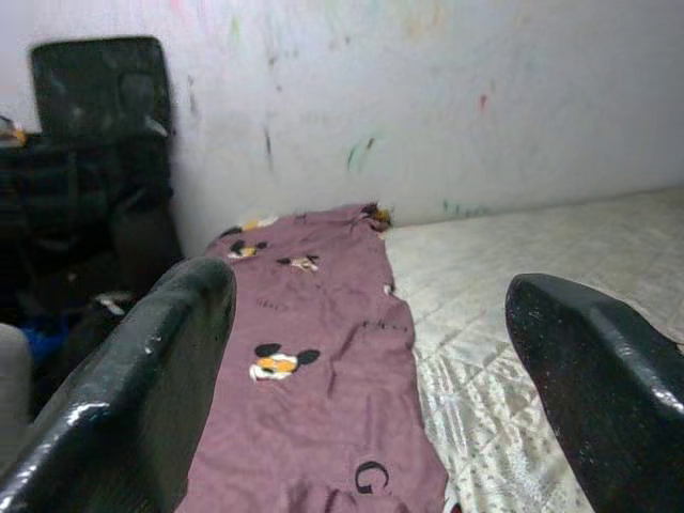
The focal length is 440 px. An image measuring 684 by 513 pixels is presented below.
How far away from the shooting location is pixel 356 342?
0.804m

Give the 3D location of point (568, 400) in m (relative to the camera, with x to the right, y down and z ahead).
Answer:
(0.040, 0.026, 0.078)

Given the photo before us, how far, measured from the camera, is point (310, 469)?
529 mm

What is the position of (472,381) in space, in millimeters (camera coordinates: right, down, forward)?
(200, 197, 683)

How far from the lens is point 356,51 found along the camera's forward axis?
1.328 m

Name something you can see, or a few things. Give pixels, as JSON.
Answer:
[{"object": "scribbled wall", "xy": [428, 96]}]

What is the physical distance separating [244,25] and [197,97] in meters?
0.265

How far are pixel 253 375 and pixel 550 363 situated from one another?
72.8cm

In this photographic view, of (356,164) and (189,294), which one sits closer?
(189,294)

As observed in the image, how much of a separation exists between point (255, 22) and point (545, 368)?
1.451m

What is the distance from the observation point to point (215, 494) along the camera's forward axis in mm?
525

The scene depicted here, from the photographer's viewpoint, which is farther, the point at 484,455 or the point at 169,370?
the point at 484,455

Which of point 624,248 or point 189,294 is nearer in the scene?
point 189,294

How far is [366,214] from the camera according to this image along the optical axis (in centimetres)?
143.4

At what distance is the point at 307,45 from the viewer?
1325mm

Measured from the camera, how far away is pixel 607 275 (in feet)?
3.108

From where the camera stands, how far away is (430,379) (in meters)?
0.701

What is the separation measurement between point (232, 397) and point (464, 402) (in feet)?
1.197
